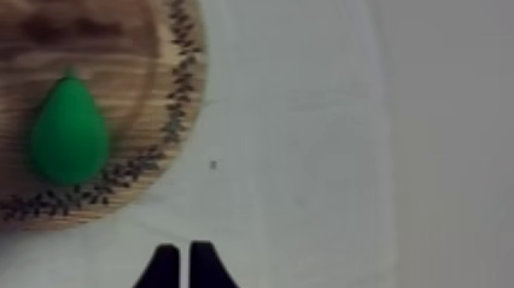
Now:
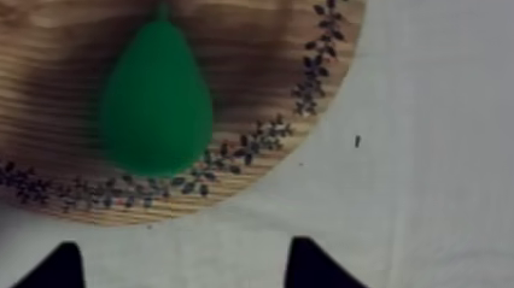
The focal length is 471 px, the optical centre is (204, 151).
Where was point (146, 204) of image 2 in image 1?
[64, 212]
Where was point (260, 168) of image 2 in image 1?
[143, 183]
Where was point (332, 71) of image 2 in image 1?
[188, 112]
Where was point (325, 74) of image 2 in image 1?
[183, 114]
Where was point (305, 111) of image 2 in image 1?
[172, 141]
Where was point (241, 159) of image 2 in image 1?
[130, 177]
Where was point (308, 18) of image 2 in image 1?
[168, 77]
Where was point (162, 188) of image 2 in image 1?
[75, 200]
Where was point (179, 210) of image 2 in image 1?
[88, 216]
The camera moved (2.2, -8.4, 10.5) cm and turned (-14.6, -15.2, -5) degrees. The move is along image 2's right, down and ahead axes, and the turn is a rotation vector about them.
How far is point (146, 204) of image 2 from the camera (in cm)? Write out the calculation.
Same point in image 1: (64, 212)
Lens distortion: too large to triangulate
Estimated depth ≈ 27.8 cm
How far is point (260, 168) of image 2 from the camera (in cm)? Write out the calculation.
Same point in image 1: (143, 183)
Lens distortion: small
With the camera's turn undone = (143, 183) rotated by (14.6, 15.2, 5) degrees = (272, 61)
Disparity in y = 61 − 168 = -107 px
Pixels from centre = 61 − 151 = -90 px
Depth = (focal length × move down − pixels from centre × move ahead) ÷ disparity = (471 × (-8.4) − (-90) × 10.5) ÷ (-107) = (-3956.4 − (-945)) ÷ (-107) = -3011.4 ÷ (-107) = 28.1 cm
